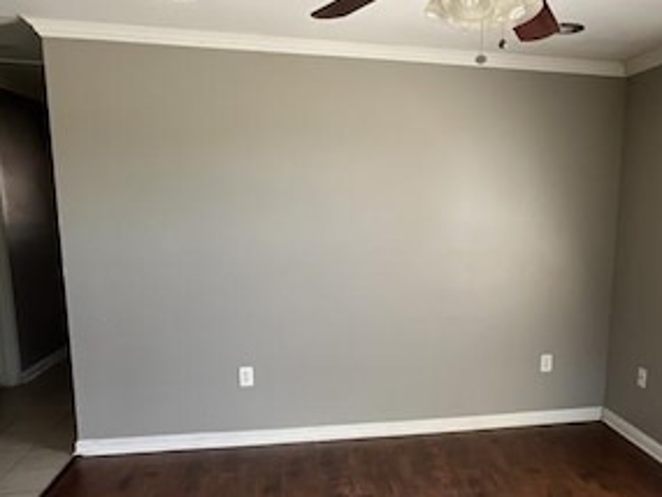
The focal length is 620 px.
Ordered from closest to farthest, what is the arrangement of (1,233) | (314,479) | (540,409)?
1. (314,479)
2. (540,409)
3. (1,233)

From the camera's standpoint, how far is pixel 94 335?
364 cm

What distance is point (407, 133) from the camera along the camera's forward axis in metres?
3.64

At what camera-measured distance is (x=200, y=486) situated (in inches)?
126

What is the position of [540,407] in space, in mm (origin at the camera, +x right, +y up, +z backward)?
(1399, -1062, -3825)

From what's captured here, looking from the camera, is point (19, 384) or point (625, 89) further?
point (19, 384)

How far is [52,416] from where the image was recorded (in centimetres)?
439

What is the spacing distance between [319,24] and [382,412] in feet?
7.25

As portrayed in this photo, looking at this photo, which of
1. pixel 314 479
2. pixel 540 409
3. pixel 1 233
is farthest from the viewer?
pixel 1 233

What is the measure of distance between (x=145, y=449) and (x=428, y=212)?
2.14 metres

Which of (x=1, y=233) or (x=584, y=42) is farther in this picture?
(x=1, y=233)

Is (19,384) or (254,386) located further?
(19,384)

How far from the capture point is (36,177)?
5.65 meters

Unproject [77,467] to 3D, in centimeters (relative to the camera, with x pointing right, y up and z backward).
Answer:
(-133, -121, -354)

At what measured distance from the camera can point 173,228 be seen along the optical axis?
3.62m

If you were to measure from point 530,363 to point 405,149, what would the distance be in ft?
5.16

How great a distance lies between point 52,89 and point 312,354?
1.91 meters

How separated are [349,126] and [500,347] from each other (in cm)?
163

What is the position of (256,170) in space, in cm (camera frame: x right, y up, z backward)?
(-37, 41, -361)

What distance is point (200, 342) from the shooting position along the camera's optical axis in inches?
144

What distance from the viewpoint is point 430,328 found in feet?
12.2

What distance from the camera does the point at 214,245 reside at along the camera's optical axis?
11.9 feet

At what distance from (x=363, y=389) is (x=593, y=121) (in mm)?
2183
